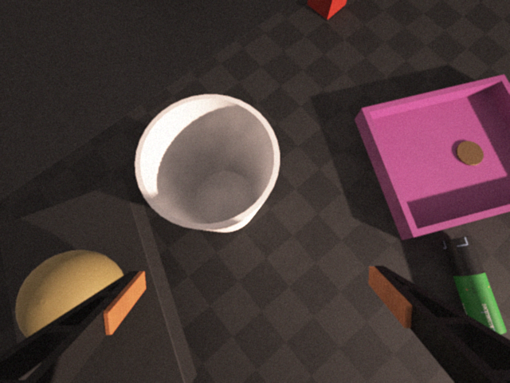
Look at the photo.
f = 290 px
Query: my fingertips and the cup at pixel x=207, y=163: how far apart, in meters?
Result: The gap is 0.126 meters.
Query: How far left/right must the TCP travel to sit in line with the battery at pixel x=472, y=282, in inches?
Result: Something like 6.4 inches to the right.
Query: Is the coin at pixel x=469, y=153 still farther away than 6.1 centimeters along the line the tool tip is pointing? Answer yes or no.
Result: Yes
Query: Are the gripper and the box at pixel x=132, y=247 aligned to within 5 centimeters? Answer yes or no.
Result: No
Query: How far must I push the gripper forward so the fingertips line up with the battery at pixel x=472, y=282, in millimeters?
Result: Something like 74 millimeters.
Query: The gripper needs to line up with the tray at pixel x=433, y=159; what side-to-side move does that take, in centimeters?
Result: I'd say 16.0 centimeters to the right.
